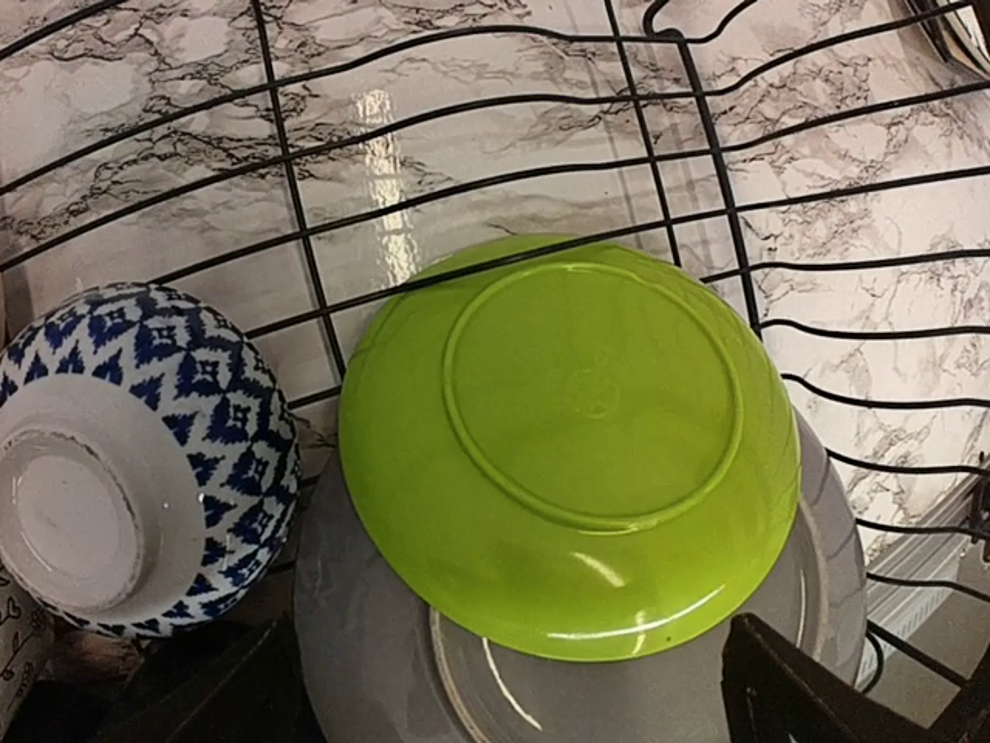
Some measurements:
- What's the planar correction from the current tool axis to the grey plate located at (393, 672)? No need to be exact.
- 3 centimeters left and 3 centimeters down.
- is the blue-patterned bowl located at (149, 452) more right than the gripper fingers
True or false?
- False.
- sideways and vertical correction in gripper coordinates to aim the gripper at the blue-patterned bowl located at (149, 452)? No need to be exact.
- 8 centimeters left and 3 centimeters up.
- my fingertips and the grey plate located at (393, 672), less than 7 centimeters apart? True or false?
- True.
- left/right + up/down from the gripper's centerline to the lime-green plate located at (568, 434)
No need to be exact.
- 2 centimeters right and 2 centimeters up.
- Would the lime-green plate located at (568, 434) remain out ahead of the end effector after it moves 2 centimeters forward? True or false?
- True.
